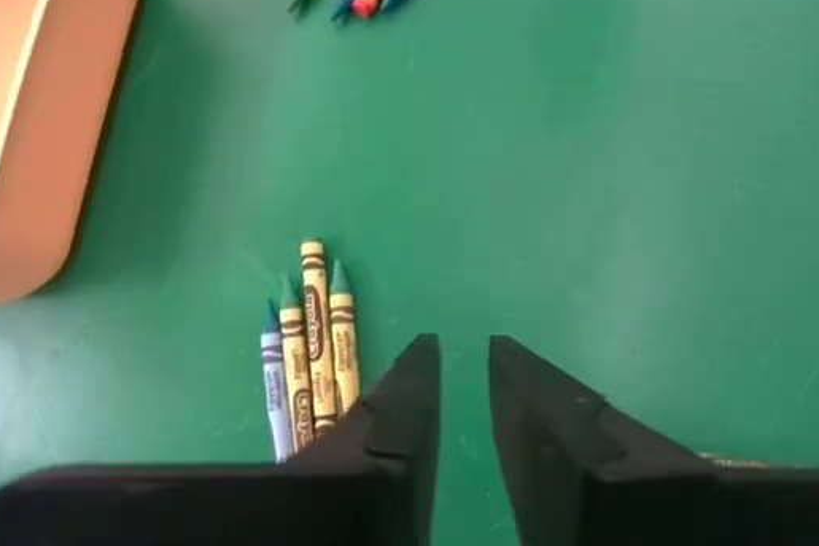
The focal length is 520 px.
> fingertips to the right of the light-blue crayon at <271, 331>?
Yes
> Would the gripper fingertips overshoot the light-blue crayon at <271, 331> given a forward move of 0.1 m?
Yes
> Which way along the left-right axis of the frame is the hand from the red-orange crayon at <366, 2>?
Right
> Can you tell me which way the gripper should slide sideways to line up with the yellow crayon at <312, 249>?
Left
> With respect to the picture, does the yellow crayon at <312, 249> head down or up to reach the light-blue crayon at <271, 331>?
Down
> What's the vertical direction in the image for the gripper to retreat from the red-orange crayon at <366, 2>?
Down
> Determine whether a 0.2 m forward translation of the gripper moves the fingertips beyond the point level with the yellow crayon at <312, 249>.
Yes
